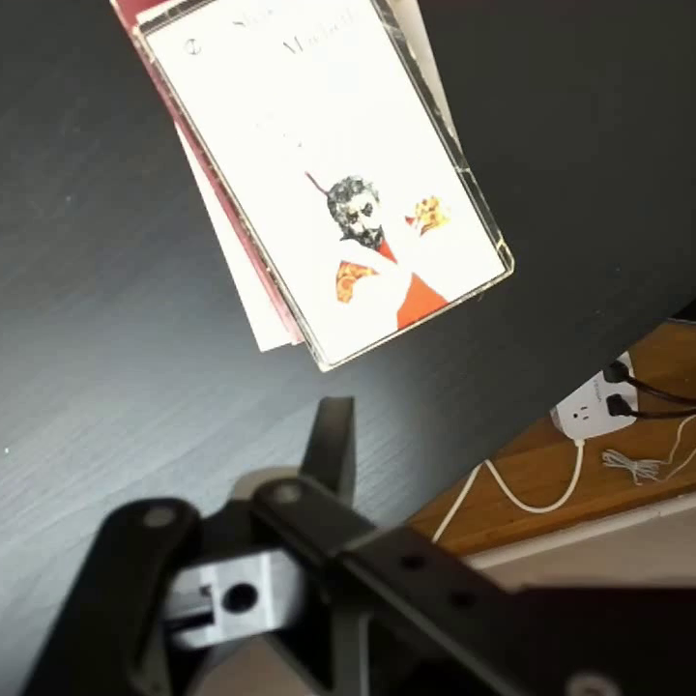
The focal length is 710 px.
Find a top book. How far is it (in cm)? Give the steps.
Location: (289, 184)
Endpoints: (212, 189), (429, 85)
Apparent span = sqrt((429 - 212)^2 + (189 - 85)^2) = 241 px
Physical span: about 12.4 cm
Depth = focal length * physical span / apparent span = 710 * 12.4 / 241 = 36.5 cm
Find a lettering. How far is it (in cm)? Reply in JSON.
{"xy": [322, 34], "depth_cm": 35.5}
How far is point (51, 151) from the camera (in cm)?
35.1
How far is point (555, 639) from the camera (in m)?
0.075
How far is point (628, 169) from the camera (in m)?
0.397
